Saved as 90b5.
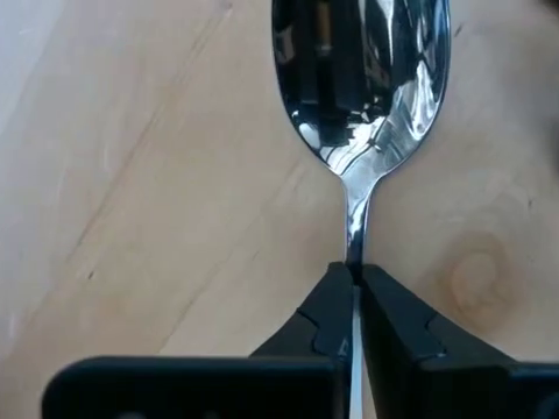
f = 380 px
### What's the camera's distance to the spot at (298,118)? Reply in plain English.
4.0 inches.

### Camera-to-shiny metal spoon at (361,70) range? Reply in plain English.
Roughly 3.8 inches from the viewpoint.

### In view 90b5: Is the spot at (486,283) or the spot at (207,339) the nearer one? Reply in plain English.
The spot at (486,283), by the look of it.

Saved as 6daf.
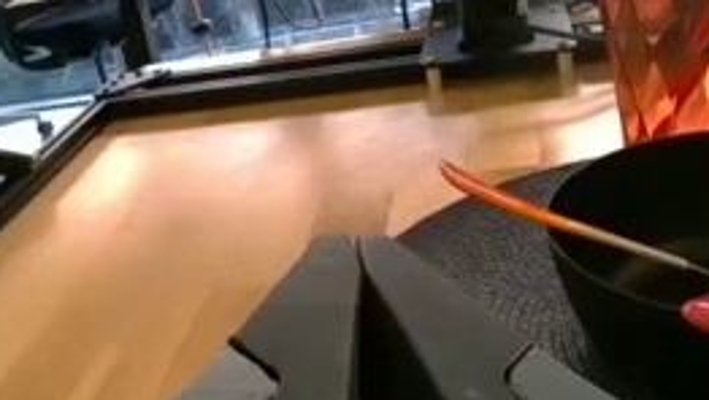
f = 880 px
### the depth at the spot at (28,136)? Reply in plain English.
Looks like 126.5 inches.

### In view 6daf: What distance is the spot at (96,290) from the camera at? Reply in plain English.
Around 20.9 inches.

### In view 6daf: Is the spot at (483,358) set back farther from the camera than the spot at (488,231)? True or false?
False.

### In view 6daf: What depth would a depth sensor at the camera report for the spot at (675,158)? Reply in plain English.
About 17.7 inches from the camera.

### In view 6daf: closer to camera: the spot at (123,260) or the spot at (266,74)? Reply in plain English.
Should be the spot at (123,260).

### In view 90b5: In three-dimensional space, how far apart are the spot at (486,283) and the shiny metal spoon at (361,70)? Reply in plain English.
roughly 2.6 inches

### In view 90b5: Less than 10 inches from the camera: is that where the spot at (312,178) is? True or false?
True.

